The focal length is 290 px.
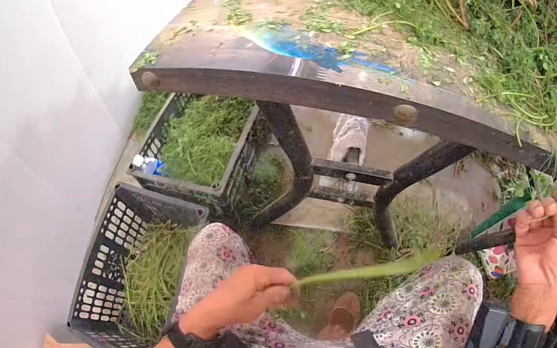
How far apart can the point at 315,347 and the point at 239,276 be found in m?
0.161

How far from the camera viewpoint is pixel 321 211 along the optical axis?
982 millimetres

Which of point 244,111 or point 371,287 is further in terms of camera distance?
point 244,111

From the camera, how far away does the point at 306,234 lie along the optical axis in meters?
0.984

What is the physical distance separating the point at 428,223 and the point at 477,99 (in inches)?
31.53

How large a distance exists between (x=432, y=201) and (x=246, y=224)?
0.742m

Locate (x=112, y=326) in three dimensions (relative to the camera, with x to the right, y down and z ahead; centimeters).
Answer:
(-58.9, 48.4, 76.3)

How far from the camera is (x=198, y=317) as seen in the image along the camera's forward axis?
27.6 centimetres

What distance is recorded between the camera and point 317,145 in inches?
49.51

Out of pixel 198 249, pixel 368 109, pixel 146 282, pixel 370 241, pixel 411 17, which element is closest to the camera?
pixel 368 109

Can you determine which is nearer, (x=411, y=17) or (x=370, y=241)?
(x=411, y=17)

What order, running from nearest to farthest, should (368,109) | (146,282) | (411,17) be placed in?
(368,109)
(411,17)
(146,282)

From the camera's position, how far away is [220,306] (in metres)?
0.280

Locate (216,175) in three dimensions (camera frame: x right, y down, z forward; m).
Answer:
(-0.181, 0.002, 0.830)

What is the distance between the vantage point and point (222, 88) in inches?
13.99

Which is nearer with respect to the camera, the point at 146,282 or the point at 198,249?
the point at 198,249

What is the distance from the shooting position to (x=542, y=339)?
163mm

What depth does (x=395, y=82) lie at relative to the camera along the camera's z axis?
31.4 centimetres

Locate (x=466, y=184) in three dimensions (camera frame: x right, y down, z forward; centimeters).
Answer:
(83.3, 2.5, 109.4)

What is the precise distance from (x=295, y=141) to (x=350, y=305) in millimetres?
591

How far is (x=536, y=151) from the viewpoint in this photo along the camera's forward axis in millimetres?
286

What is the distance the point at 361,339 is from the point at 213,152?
0.642m

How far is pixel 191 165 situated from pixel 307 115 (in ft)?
1.927
